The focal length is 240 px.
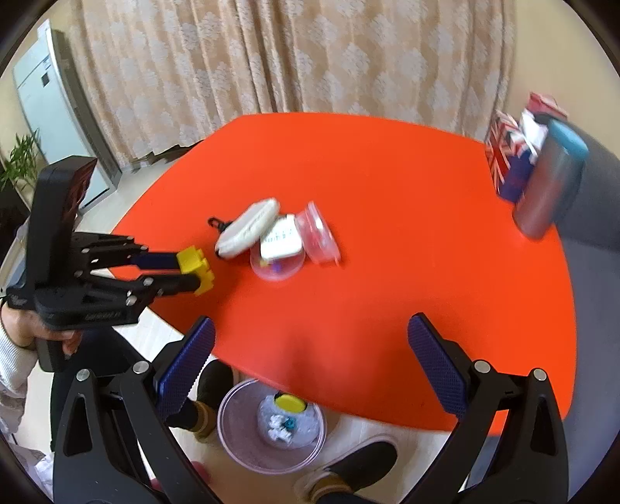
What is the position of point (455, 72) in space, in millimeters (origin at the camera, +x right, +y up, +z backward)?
(686, 843, -725)

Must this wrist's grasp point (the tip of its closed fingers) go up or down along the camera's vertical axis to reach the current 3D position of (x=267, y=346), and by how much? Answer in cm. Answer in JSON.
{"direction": "down", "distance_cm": 4.8}

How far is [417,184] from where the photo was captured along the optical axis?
306 mm

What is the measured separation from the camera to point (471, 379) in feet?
0.20

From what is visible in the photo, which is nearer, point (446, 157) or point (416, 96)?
point (446, 157)

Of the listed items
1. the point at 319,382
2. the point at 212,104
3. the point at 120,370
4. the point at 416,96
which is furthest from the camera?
the point at 212,104

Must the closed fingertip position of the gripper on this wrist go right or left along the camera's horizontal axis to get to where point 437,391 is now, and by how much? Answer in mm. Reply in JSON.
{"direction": "right", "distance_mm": 50}

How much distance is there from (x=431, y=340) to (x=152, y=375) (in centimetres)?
11.0

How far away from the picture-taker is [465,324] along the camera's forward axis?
0.18 metres

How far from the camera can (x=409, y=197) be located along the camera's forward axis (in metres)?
0.29

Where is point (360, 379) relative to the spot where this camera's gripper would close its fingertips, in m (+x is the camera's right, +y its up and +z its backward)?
(0.040, -0.067, -0.041)

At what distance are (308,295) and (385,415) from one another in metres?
0.13

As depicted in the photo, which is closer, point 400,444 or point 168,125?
point 400,444

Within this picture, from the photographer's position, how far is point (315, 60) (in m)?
0.86

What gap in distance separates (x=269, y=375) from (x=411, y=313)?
0.449 ft

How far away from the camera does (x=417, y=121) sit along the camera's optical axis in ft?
3.31

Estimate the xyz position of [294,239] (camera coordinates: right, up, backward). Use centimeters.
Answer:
(-1.5, 1.2, -22.8)

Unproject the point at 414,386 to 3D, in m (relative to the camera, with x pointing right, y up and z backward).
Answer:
(0.085, -0.110, -0.159)

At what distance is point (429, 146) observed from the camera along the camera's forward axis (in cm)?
37.1

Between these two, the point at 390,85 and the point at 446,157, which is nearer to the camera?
the point at 446,157

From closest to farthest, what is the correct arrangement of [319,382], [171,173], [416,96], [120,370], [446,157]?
[319,382] → [120,370] → [446,157] → [171,173] → [416,96]

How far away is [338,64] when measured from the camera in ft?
2.87

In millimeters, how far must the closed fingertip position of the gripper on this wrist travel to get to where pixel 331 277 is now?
106

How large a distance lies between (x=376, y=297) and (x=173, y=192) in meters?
0.38

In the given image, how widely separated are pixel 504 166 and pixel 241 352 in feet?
1.37

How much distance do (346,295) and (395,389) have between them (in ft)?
0.32

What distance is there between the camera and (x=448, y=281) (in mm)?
212
